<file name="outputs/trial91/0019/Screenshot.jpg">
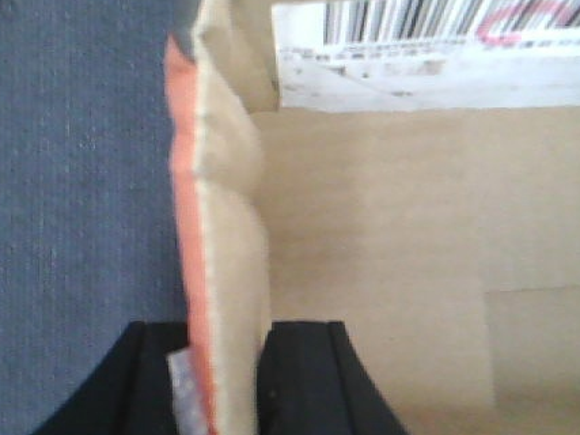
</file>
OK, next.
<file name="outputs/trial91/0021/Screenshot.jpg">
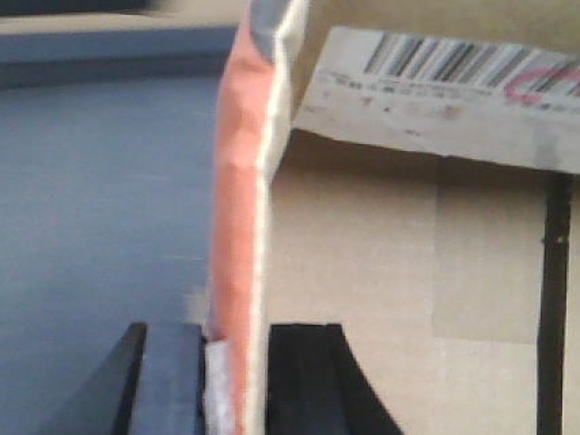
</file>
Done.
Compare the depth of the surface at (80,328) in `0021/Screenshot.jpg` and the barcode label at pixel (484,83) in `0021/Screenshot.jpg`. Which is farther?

That would be the surface at (80,328) in `0021/Screenshot.jpg`.

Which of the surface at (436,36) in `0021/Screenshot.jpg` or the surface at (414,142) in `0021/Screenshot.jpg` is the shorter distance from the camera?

Going with the surface at (436,36) in `0021/Screenshot.jpg`.

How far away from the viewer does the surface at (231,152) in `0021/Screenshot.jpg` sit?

It's 0.092 meters away.

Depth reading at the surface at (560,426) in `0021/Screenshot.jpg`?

0.245 meters, roughly.

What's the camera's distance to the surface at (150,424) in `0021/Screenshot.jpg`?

Depth: 0.082 meters.

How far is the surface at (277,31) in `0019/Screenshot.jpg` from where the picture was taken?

It's about 0.126 meters away.

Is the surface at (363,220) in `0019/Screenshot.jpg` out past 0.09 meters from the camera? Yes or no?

Yes.

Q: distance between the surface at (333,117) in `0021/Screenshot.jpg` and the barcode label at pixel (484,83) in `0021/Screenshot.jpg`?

Straight line: 0.041 meters.

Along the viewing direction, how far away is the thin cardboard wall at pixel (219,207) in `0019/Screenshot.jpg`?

The depth is 0.091 meters.

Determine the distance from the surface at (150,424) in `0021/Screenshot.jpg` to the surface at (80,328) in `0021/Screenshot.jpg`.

They're about 0.527 meters apart.

